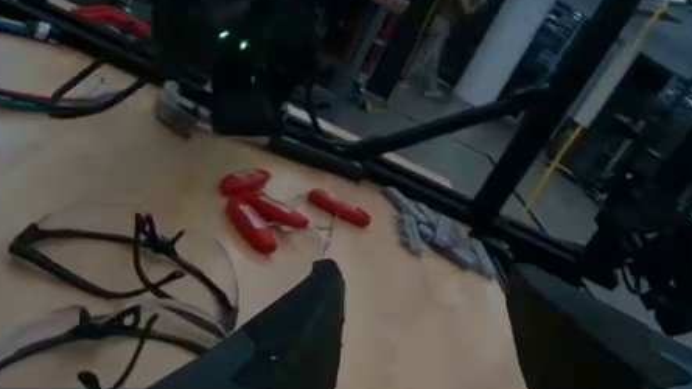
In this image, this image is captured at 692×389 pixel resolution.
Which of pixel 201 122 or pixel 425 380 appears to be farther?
pixel 201 122

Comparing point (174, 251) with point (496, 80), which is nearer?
point (174, 251)

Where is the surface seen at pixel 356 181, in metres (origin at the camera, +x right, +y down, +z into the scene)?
(0.016, -0.018, 0.701)

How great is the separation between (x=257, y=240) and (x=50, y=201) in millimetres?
160

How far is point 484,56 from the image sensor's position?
17.300ft

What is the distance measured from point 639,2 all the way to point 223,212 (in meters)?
0.58

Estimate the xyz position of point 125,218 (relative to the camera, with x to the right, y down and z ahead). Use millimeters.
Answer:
(-175, 19, 411)

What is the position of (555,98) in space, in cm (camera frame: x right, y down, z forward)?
(29.0, -13.2, 67.6)

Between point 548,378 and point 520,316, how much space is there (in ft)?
0.05

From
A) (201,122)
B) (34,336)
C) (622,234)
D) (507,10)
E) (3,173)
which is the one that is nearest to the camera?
(34,336)

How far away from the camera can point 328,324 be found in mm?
86

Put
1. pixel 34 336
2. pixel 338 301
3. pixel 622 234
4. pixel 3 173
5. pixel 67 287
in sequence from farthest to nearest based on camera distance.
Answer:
pixel 622 234, pixel 3 173, pixel 67 287, pixel 34 336, pixel 338 301

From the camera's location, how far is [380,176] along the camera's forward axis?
2.381 feet

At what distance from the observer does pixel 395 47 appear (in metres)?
3.91

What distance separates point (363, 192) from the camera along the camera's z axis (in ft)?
2.23

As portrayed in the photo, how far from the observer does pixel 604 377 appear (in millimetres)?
66

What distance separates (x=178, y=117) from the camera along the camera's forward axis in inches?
23.12

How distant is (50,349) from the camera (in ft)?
0.93

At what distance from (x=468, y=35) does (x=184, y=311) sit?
17.370 feet

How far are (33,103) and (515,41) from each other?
537.1 cm

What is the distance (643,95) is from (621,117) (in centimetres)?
35.6

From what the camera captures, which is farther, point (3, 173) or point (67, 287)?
point (3, 173)

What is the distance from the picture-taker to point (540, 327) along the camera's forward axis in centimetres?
8.6
